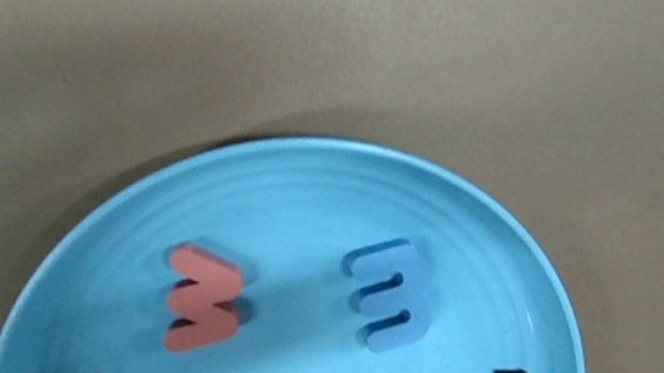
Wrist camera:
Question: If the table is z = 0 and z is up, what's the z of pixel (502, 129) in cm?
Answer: 0.0

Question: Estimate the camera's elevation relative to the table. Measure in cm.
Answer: 22.3

